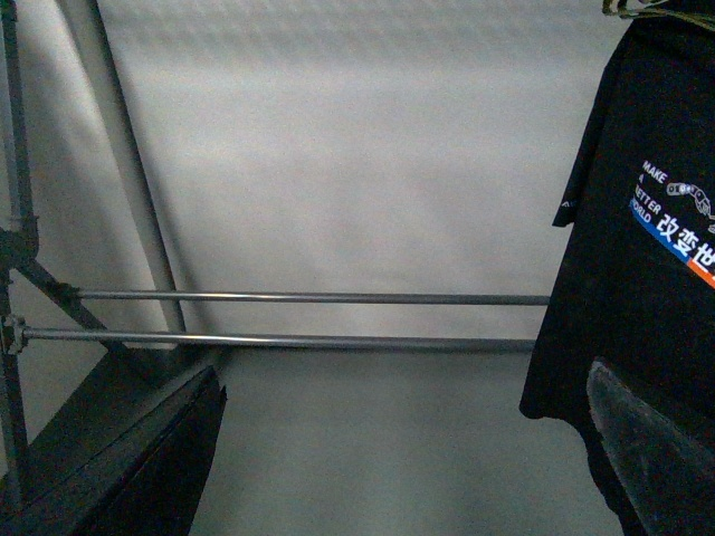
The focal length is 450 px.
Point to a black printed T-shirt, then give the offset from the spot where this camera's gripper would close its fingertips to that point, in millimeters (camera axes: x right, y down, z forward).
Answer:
[648,257], offset (402, -45, 522)

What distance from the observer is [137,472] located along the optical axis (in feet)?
0.227

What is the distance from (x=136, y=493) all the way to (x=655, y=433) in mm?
86

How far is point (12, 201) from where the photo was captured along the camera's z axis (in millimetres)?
1010

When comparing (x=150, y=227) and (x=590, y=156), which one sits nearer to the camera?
(x=590, y=156)

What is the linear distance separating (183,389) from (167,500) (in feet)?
0.063

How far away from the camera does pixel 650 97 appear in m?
0.589

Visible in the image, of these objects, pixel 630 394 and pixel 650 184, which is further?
pixel 650 184

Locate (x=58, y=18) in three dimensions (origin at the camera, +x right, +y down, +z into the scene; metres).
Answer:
(-0.745, -0.636, 1.098)

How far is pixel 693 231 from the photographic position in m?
0.548

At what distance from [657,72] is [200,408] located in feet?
2.321

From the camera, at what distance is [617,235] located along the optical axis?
0.676m

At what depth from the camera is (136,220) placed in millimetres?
1405

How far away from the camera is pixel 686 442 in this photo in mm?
74

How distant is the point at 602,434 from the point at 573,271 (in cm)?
72.2

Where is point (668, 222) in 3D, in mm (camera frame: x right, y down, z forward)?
(411, -67, 582)

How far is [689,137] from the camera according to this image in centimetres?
54.1

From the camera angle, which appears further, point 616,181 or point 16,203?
point 16,203
